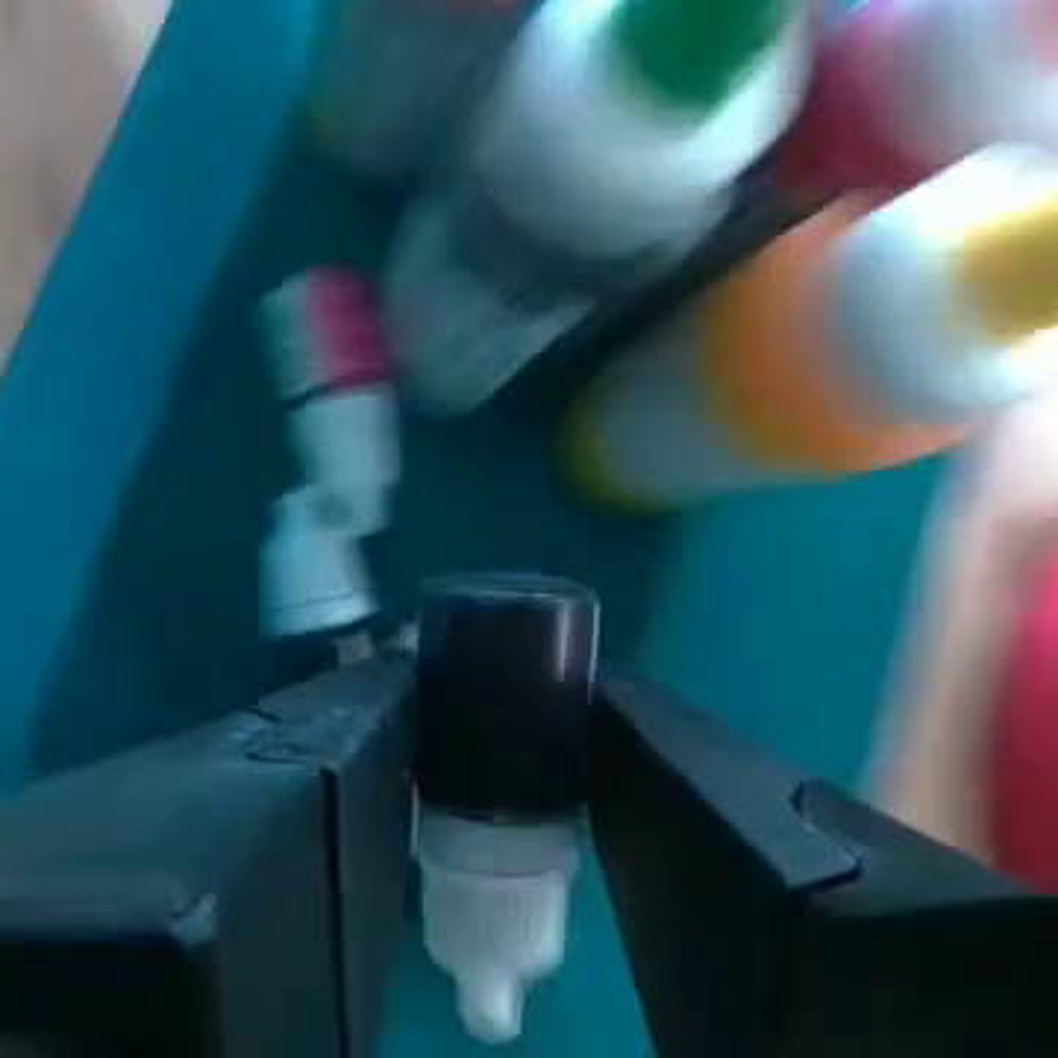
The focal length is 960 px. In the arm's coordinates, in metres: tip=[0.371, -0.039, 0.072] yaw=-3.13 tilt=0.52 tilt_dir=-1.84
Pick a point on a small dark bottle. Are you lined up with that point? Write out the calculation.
Small dark bottle: at (504, 692)
Spot straight below the gripper: (509, 691)
Offset right in the image ~ -0.004 m
Offset up in the image ~ 0.001 m
Image right, in the arm's axes = (cos(yaw), sin(yaw)) = (cos(-3.13), sin(-3.13)) = (-1.000, -0.012)
Image up, in the arm's axes = (-sin(yaw), cos(yaw)) = (0.012, -1.000)
Move = offset right * image right + offset up * image up = -0.004 * (-1.000, -0.012) + 0.001 * (0.012, -1.000) = (0.004, -0.001) m
New position = tip + move = (0.371, -0.039) + (0.004, -0.001) = (0.375, -0.040) m
Length of the move = sqrt(0.004**2 + (-0.001)**2) = 0.004 m
Lined up (within 0.02 m)? 0.004 < 0.02, so yes
